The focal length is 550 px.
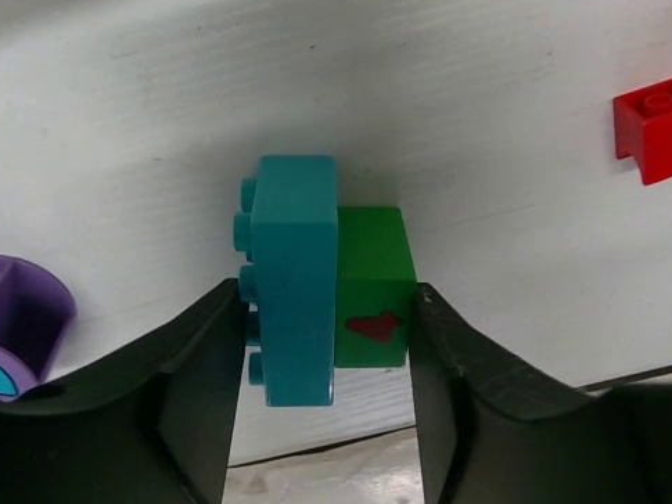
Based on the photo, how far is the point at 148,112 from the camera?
0.13m

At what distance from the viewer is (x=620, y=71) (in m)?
0.13

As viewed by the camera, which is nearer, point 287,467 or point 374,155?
point 374,155

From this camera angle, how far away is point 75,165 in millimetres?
141

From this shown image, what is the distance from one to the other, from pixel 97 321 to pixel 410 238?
10.2cm

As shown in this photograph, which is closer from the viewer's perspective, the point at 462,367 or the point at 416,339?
the point at 462,367

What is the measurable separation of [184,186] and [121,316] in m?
0.05

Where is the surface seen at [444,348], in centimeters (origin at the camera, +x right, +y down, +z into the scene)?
(1.9, 1.7, 9.6)

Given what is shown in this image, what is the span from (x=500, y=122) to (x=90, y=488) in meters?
0.12

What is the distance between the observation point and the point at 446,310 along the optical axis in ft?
0.39

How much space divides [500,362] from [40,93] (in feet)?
0.39

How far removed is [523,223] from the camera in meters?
0.16

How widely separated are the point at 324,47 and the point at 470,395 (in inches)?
3.48

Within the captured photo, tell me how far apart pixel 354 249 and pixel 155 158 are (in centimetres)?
5.7

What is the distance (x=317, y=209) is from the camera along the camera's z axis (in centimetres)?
12.4

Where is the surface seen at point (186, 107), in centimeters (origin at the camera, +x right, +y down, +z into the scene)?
(-3.7, -3.6, 13.4)

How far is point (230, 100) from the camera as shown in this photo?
0.13m

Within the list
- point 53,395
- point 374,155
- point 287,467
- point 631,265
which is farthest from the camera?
point 287,467

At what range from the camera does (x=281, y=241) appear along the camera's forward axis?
4.82 inches

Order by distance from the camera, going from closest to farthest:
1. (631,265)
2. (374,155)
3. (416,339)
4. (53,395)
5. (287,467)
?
(53,395)
(416,339)
(374,155)
(631,265)
(287,467)

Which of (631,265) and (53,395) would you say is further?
(631,265)

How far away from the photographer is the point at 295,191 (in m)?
0.13

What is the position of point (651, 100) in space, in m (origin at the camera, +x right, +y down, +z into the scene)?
(0.079, -0.038, 0.133)
